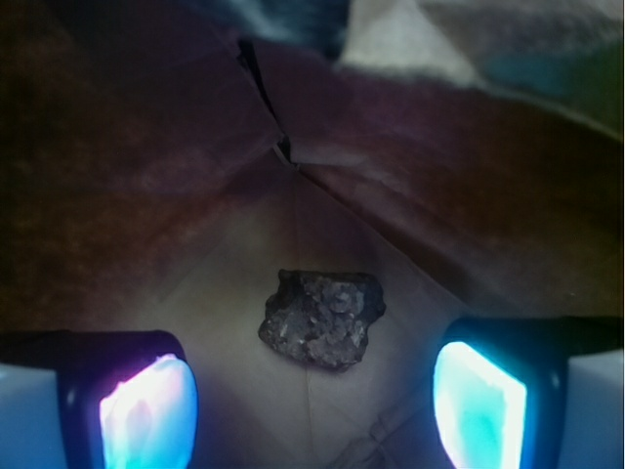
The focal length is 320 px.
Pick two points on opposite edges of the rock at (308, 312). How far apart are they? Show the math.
Real size ≈ 3.2 cm
Edge pixels: (267, 302), (368, 328)
Apparent size = √((368 - 267)² + (328 - 302)²) = 104 px
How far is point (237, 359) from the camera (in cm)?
11.0
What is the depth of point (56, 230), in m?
0.092
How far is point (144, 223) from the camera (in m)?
0.109
